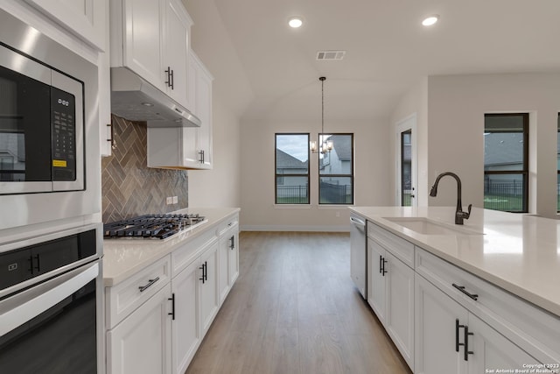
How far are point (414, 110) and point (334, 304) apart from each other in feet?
13.0

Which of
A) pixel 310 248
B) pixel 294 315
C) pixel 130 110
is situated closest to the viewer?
pixel 130 110

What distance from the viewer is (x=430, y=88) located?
15.1 feet

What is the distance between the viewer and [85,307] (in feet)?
2.83

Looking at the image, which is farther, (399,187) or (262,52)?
(399,187)

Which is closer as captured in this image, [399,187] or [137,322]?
[137,322]

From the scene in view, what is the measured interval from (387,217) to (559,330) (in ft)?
5.75

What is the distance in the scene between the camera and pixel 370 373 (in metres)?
1.79

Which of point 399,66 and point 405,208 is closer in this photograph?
point 405,208

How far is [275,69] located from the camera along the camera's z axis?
457 centimetres

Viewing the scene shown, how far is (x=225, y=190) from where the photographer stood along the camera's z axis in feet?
17.1

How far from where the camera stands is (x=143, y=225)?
6.10ft

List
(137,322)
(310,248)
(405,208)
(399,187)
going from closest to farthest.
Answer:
(137,322) → (405,208) → (310,248) → (399,187)

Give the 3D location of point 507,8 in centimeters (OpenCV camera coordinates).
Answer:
(264, -208, 325)

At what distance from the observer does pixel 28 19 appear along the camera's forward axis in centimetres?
70

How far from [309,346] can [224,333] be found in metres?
0.69

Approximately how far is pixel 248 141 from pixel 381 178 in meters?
3.24

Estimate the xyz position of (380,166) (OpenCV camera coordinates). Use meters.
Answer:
(2.35, -0.47, 6.55)

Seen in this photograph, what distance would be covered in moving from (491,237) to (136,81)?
204 cm

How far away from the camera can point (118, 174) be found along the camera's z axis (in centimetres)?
201

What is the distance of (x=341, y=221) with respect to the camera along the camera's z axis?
21.7 ft

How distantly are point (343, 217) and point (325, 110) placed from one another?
8.17 feet

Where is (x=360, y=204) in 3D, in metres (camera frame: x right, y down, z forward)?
(1.88, 0.41, 6.57)
